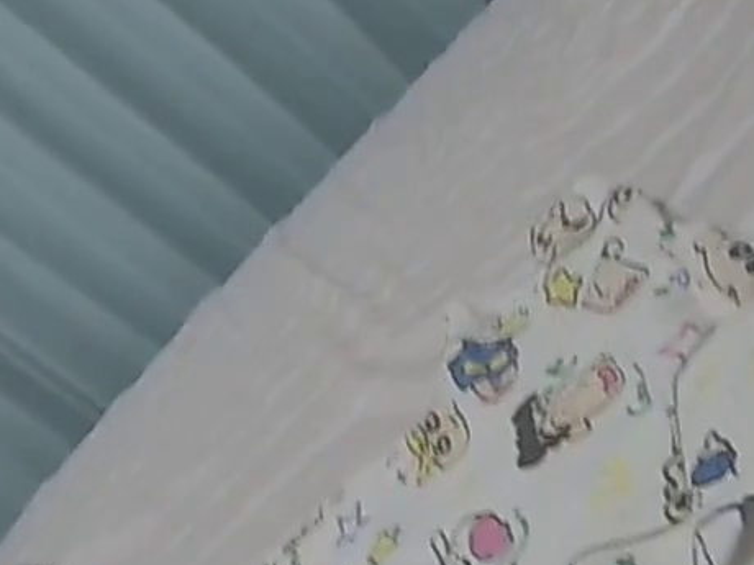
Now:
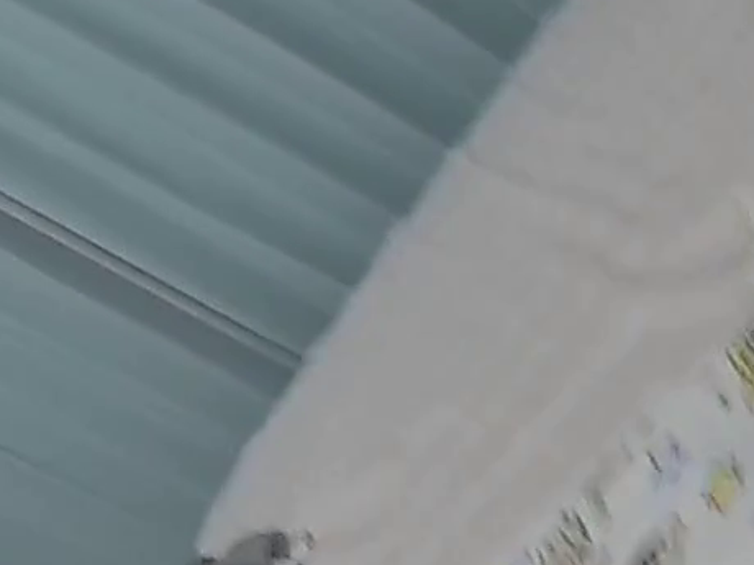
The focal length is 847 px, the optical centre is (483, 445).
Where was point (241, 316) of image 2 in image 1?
[50, 362]
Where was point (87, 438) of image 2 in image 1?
out of view
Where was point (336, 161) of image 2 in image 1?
[169, 226]
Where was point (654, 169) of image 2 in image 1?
[409, 273]
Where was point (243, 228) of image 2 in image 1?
[64, 274]
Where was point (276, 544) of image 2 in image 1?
out of view
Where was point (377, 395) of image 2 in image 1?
[155, 451]
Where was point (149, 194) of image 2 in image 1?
out of view
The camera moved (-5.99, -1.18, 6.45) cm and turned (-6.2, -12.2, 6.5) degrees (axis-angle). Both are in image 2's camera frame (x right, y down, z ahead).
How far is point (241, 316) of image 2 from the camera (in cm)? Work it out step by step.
Same point in image 1: (50, 362)
Lens distortion: too large to triangulate
Estimated depth ≈ 175.5 cm
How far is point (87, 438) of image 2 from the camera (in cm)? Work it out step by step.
Same point in image 1: out of view, so can't triangulate
Estimated depth ≈ 188.6 cm
